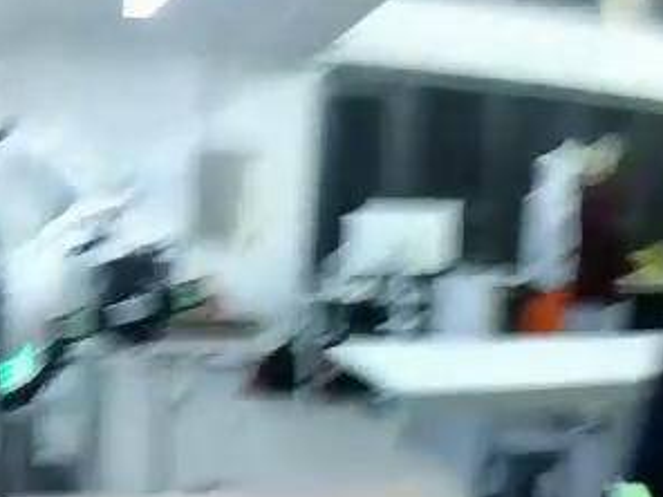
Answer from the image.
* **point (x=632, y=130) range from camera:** 472.1 cm.
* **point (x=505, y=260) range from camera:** 468.3 cm.
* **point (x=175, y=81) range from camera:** 435.9 cm.
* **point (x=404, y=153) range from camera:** 457.1 cm.
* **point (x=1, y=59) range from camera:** 417.9 cm.
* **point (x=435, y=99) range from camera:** 456.7 cm.
